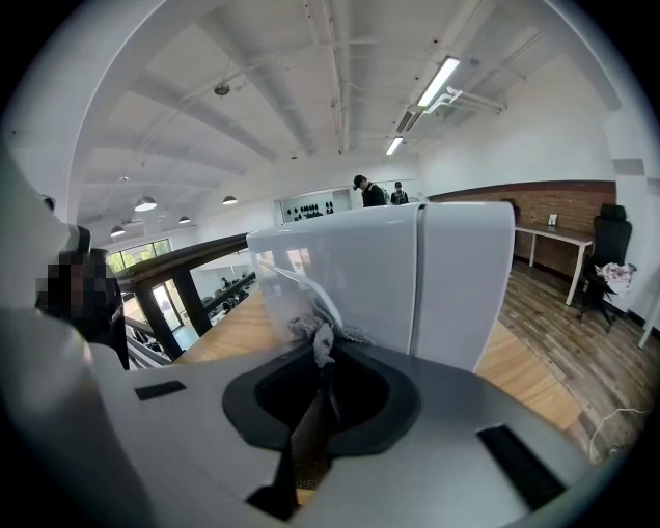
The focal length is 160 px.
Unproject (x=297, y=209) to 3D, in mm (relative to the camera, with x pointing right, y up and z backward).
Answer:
(-1459, 2456, -6713)

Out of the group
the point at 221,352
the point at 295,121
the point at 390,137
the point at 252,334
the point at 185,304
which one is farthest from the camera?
the point at 390,137

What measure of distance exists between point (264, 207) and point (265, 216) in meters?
0.34

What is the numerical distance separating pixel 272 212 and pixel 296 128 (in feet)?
10.85

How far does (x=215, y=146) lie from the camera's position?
327.7 centimetres

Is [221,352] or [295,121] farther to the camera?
[295,121]

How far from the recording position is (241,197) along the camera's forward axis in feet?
18.76

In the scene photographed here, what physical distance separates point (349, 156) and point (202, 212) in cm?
665.5

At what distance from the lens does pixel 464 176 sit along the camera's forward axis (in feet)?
9.56

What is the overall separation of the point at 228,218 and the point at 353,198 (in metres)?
5.41

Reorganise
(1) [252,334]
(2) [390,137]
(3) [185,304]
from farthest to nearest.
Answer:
(2) [390,137] > (3) [185,304] > (1) [252,334]

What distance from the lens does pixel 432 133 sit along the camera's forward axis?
10.353 feet

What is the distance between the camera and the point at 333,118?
127.10 inches

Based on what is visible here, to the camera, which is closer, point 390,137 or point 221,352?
point 221,352

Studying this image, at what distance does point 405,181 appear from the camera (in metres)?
5.21

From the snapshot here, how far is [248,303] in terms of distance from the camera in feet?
1.91

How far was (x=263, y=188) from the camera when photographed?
5.69 m

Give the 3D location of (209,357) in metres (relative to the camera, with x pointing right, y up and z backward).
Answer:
(-0.304, -0.236, -0.304)

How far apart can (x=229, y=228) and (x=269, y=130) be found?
430.5 centimetres

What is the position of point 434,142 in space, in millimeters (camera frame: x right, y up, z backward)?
(3167, 3680, -3529)

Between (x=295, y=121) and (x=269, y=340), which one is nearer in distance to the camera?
(x=269, y=340)

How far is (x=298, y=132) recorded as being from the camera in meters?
3.79

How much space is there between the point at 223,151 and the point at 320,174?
350.5 centimetres
